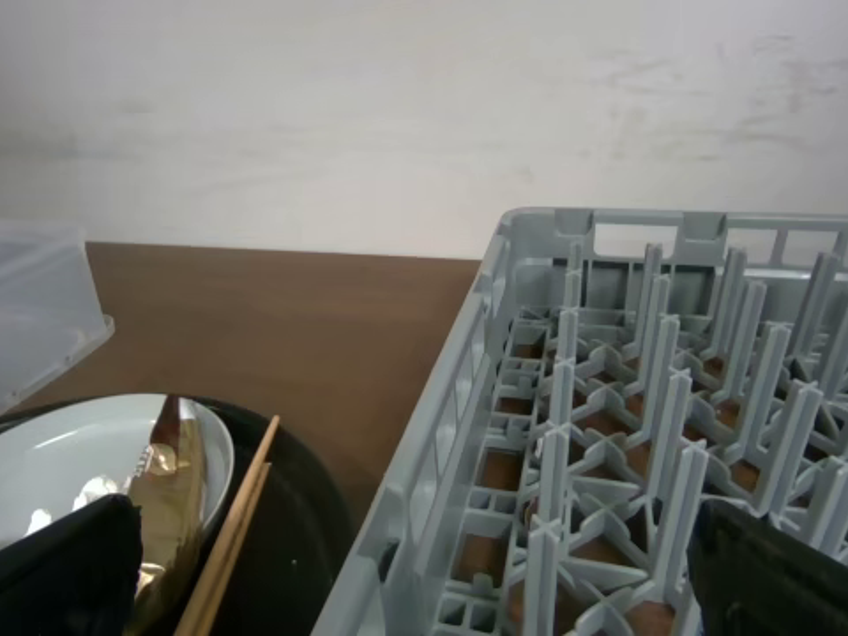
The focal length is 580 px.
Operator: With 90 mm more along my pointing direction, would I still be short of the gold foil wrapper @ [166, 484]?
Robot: Yes.
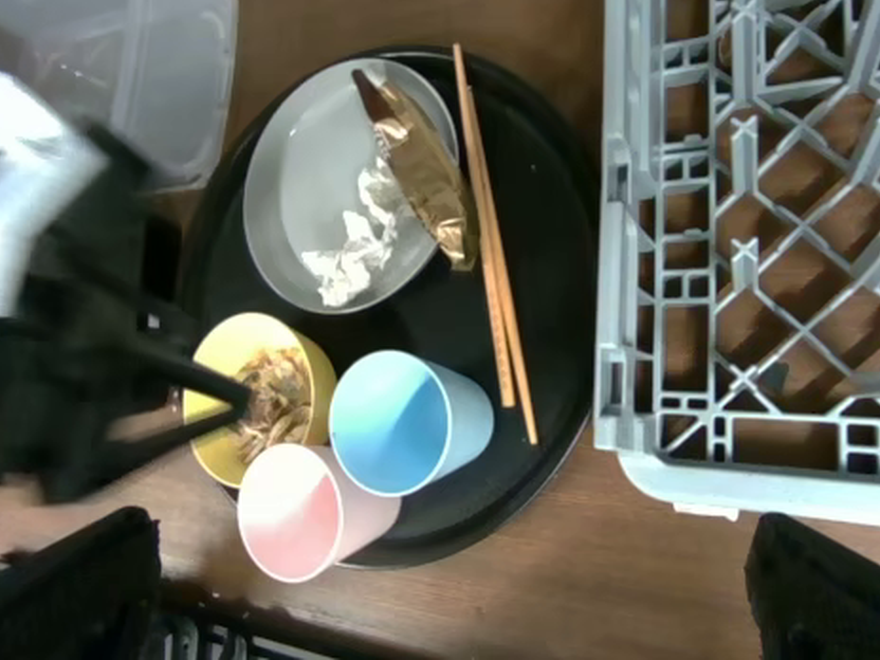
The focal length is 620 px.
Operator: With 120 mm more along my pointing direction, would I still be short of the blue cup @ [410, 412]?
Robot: Yes.
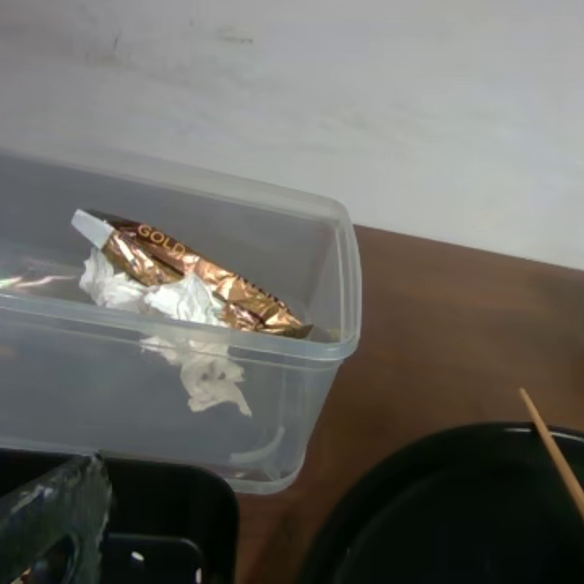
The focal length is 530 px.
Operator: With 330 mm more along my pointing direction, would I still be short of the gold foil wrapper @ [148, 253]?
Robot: No.
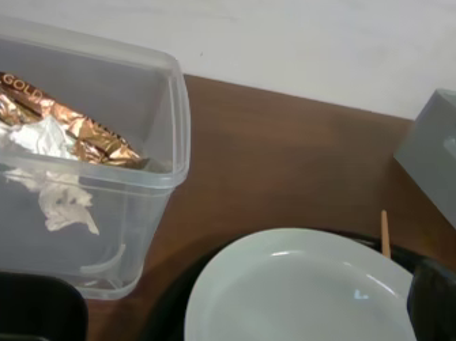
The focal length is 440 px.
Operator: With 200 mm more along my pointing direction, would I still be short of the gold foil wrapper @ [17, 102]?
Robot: Yes.
